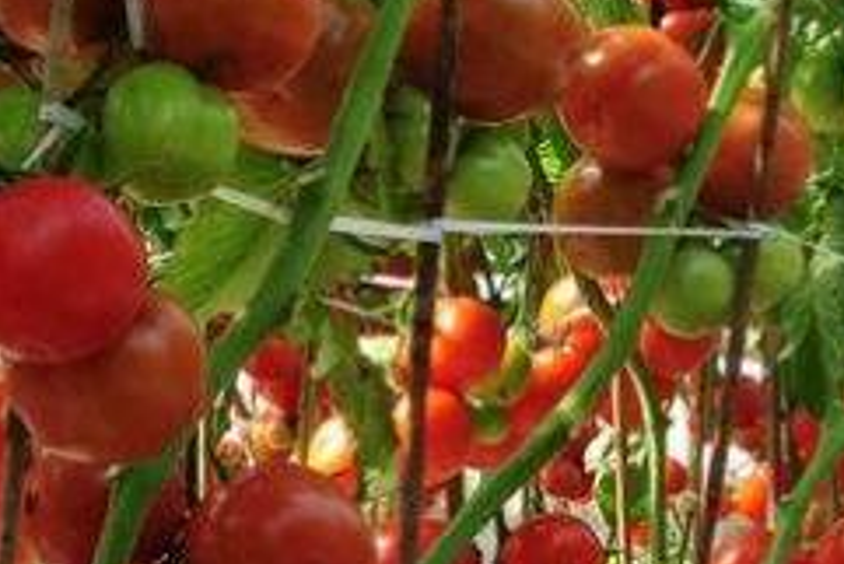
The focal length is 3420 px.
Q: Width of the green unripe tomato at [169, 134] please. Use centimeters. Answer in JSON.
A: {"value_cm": 5.4}
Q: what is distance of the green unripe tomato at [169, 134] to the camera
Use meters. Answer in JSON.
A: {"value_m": 1.257}
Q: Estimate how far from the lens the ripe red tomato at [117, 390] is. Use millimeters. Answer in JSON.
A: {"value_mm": 1238}
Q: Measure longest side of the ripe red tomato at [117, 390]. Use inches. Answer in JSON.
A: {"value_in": 2.7}
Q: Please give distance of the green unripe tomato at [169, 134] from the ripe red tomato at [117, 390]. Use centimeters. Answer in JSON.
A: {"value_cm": 9.6}
